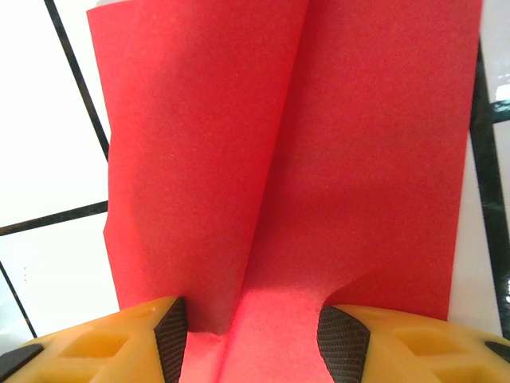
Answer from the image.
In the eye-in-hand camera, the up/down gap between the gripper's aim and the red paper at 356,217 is 3.6 cm up.
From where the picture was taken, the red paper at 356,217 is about 7.1 cm away.
